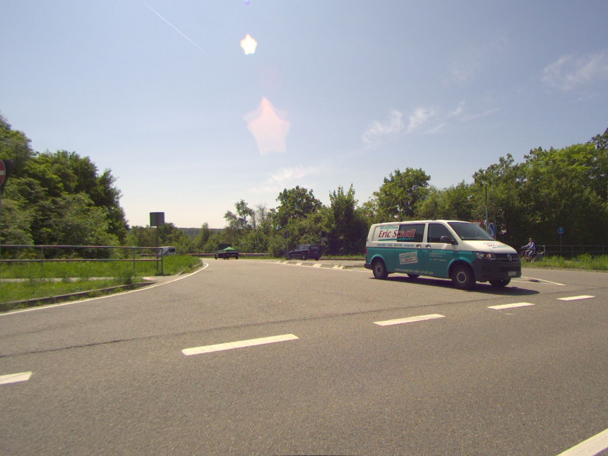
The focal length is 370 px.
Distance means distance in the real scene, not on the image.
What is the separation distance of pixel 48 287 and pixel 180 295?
305 cm

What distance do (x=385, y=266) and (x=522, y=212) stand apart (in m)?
26.7

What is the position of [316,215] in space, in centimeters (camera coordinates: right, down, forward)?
(156, -138, 4421)

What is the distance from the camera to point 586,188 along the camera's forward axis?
109ft

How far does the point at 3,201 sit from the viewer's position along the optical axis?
20.7 m

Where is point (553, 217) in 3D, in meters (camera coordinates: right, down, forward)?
(22.60, -0.94, 33.10)

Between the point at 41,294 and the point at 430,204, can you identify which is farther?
the point at 430,204

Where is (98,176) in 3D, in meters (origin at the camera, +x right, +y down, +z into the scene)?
(-22.12, -5.29, 41.26)

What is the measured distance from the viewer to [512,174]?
35.9 metres

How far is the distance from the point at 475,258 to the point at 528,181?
102 feet

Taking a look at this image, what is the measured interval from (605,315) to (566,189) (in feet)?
107

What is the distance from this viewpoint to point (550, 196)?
32.9 meters

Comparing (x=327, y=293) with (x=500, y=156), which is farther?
(x=500, y=156)

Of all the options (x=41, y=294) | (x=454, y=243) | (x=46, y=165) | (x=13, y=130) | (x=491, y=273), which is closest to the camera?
(x=41, y=294)

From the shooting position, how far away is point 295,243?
148ft

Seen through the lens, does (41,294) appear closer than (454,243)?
Yes

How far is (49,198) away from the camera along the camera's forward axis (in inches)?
1236

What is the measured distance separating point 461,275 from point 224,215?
6416 centimetres

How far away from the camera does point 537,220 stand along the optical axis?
111 ft

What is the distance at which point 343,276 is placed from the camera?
42.4 feet

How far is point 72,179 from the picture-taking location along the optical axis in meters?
37.1

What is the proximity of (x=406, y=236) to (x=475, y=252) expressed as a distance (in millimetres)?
2382

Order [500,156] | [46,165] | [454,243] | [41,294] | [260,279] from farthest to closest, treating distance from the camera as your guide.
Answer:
[500,156] > [46,165] > [260,279] > [454,243] > [41,294]
